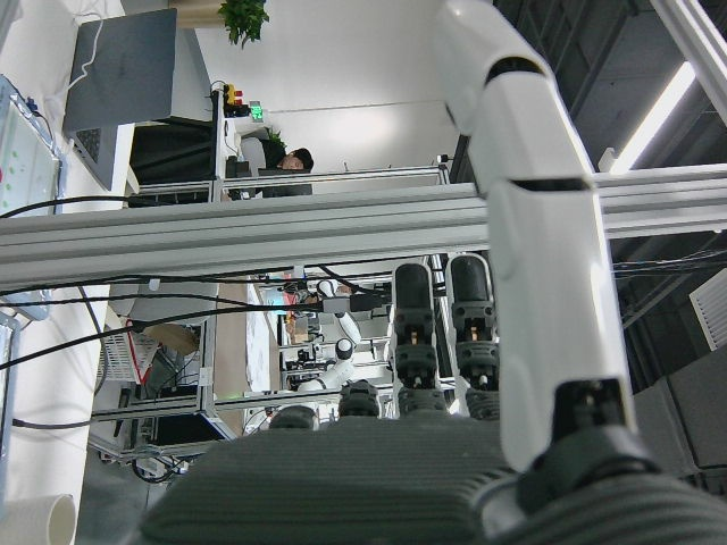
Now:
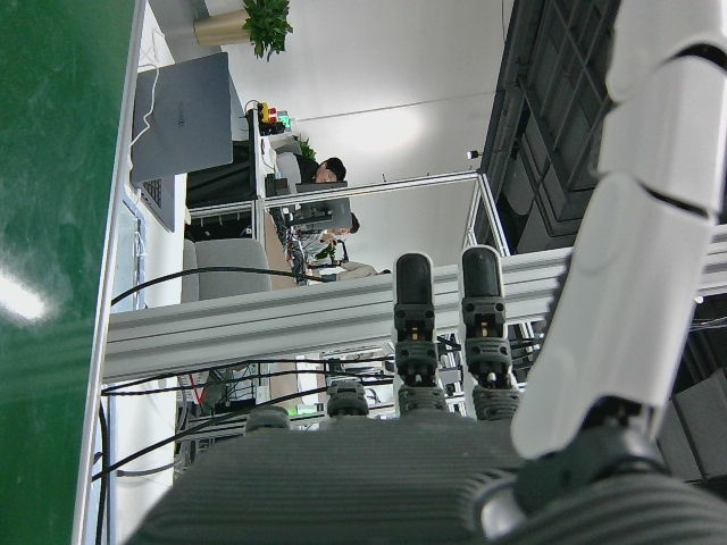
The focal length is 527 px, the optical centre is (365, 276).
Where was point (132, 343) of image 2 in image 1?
[4, 249]
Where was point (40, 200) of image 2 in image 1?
out of view
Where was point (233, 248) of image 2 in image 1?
hidden
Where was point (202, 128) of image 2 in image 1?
[143, 81]
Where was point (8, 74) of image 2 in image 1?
out of view
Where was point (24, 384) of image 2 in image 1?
out of view
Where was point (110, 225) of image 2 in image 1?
out of view
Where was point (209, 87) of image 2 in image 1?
[154, 41]
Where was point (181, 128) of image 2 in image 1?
[120, 79]
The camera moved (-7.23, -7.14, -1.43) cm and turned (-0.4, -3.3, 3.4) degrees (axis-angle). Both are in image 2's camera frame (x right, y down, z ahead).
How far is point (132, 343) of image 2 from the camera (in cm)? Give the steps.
Same point in image 1: (4, 249)
Lens distortion: small
Corrected for the turn = (4, 249) rotated by (0.4, 3.3, -3.4) degrees = (46, 266)
Parallax in x = 46 - 132 = -86 px
Pixels from centre = 46 - 365 = -319 px
Depth = (focal length * move right - pixels from centre * move ahead) / parallax = (527 * (-7.23) - (-319) * (-1.43)) / (-86) = (-3810.21 - 456.17) / (-86) = -4266.38 / (-86) = 49.6 cm
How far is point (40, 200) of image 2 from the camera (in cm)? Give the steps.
Same point in image 1: out of view, so can't triangulate
Depth ≈ 29.3 cm
